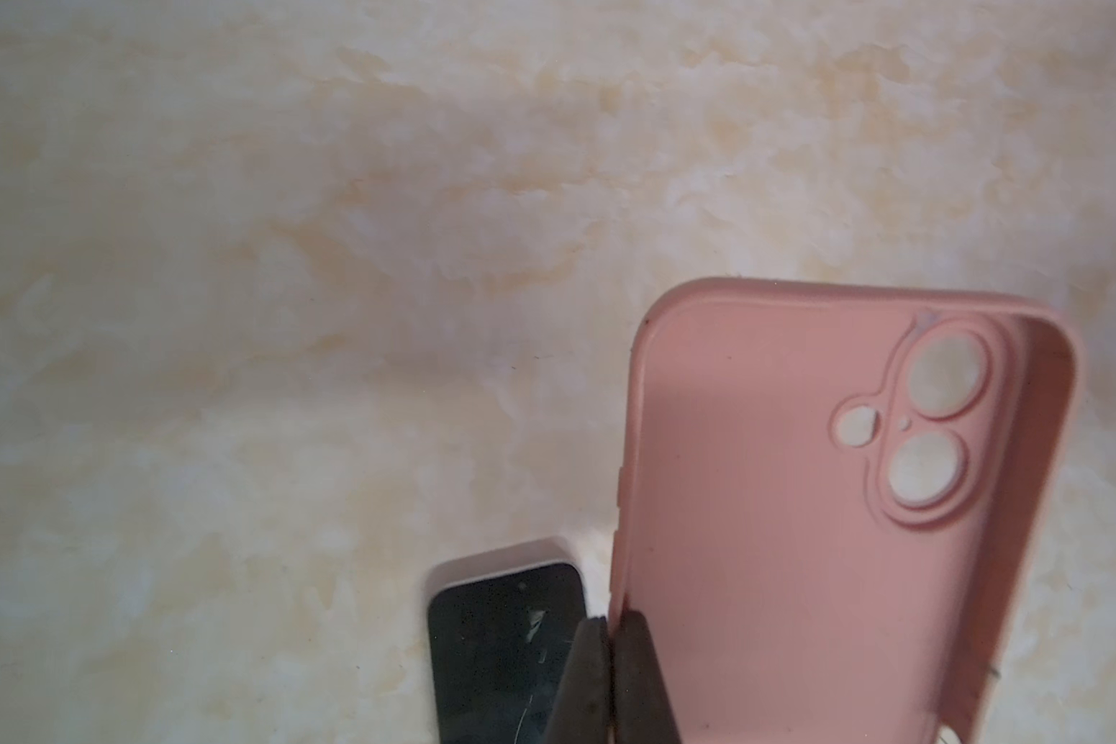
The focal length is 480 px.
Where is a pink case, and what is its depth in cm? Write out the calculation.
Pixel: (822, 599)
Edge pixels: (615, 539), (1022, 571)
Size in the image = √((1022 - 615)² + (571 - 539)²) = 408 px
True size ≈ 8.5 cm
Distance = focal length × true size / size in the image = 480 × 8.5 / 408 = 10.0 cm
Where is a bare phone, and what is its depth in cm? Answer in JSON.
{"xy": [500, 623], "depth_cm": 21.7}
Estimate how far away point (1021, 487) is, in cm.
9.8
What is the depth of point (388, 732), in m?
0.209
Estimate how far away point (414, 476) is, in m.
0.229
